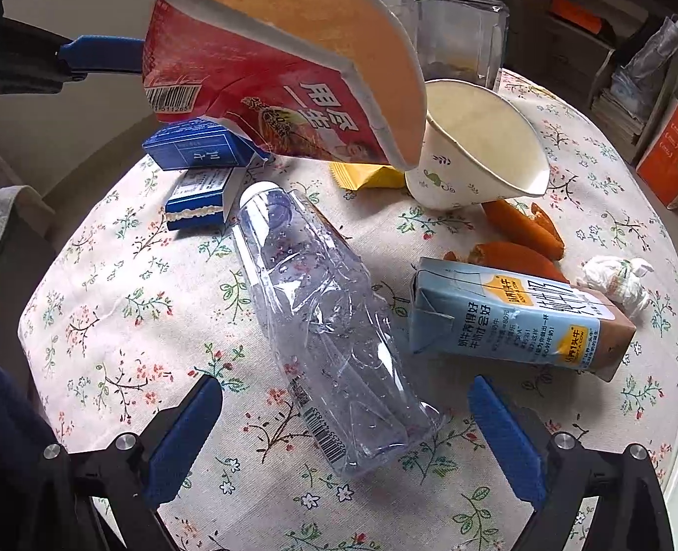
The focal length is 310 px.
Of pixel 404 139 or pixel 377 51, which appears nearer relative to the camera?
pixel 377 51

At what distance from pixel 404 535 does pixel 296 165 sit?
273 mm

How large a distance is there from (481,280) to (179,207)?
0.220 metres

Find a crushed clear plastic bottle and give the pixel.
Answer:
(322,326)

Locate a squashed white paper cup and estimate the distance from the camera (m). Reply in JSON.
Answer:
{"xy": [481, 143], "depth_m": 0.148}

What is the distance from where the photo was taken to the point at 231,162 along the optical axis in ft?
0.747

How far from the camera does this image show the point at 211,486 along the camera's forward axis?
12.9 centimetres

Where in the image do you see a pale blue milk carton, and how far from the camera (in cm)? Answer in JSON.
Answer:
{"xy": [520, 316], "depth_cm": 11.4}

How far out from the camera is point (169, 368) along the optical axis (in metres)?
0.169

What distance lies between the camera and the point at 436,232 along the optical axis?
19.9 cm

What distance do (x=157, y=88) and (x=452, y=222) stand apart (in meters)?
0.193

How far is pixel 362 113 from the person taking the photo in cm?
10.4

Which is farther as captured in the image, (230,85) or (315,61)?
(230,85)

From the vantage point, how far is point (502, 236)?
7.54 inches

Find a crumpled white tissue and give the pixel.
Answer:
(614, 281)

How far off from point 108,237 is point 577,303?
376 millimetres

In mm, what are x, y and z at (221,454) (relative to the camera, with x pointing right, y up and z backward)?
(-66, -97, -139)

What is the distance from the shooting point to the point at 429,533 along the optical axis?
106 millimetres

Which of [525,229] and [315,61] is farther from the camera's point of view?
[525,229]

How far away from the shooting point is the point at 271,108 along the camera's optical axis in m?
0.119

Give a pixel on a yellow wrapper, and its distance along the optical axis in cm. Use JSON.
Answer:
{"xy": [366, 175], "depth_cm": 21.4}

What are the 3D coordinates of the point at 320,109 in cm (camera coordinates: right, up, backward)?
(-0.8, 6.7, -11.1)
